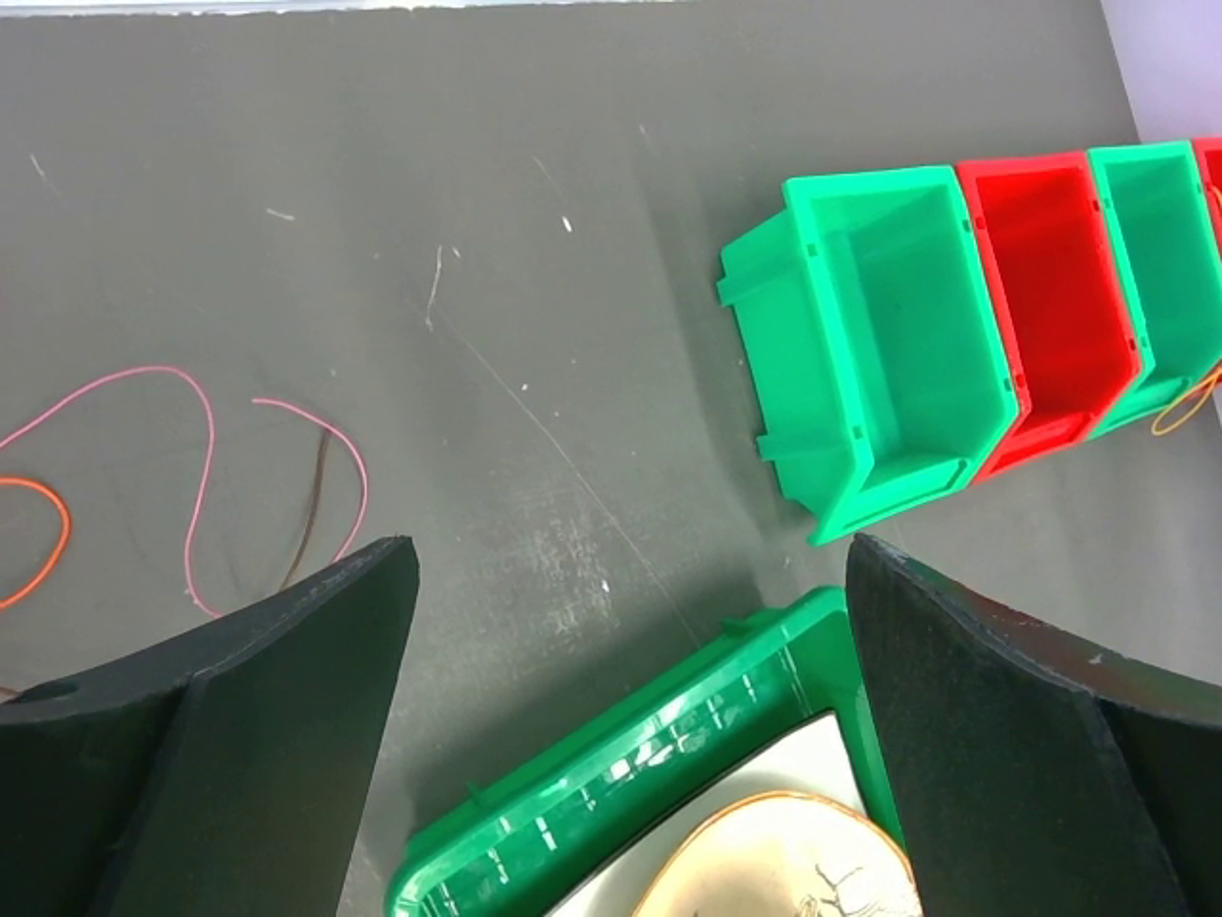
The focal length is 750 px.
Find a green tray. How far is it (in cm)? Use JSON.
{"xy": [854, 291], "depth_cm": 46.3}
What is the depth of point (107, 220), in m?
0.298
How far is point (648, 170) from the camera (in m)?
0.411
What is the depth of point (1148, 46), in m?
0.647
